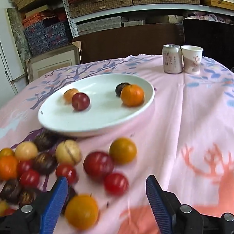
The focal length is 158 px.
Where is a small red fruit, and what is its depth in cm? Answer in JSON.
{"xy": [116, 183], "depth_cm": 17.4}
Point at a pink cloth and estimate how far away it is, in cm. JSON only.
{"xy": [221, 122], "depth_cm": 22.5}
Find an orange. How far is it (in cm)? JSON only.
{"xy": [81, 211], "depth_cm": 14.6}
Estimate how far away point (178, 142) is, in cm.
22.0
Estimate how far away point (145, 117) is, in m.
0.295
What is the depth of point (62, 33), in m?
1.238
